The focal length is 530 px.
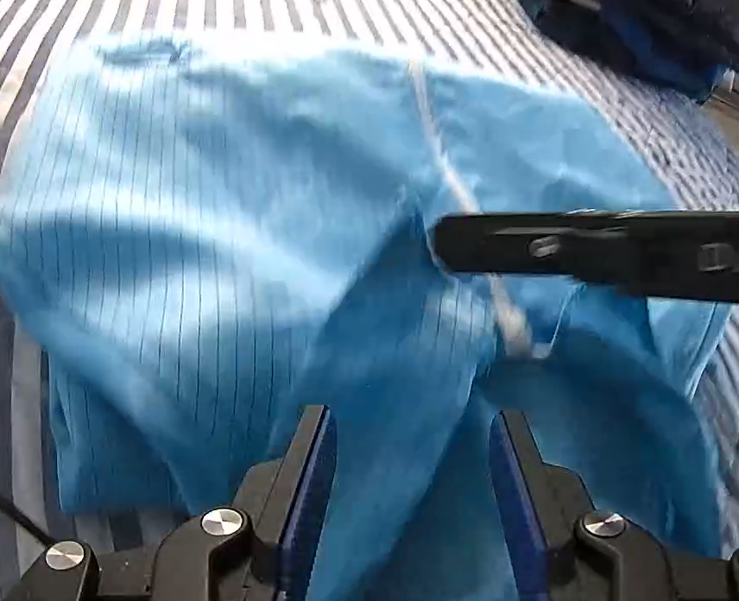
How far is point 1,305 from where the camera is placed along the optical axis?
0.176 metres

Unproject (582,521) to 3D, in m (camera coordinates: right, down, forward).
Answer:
(0.033, 0.035, 0.075)

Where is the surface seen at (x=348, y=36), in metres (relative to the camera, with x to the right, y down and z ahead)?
(-0.019, -0.205, 0.381)

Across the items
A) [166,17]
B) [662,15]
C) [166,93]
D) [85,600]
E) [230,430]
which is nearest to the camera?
[85,600]

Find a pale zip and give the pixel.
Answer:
(451, 173)

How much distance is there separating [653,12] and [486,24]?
185mm

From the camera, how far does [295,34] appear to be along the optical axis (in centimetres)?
35.9

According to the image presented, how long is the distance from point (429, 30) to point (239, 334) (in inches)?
15.35

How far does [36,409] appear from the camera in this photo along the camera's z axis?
0.527 feet

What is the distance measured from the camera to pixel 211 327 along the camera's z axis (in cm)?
14.9

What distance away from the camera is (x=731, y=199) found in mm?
444

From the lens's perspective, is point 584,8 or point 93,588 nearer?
point 93,588

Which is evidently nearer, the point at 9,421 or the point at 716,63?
the point at 9,421

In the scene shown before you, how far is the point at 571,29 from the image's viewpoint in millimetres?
510

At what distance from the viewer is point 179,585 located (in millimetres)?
66

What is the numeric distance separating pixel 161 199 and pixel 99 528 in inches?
4.58

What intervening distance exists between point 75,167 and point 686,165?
20.02 inches

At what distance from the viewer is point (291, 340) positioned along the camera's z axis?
6.04 inches

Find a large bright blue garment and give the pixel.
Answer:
(269, 243)
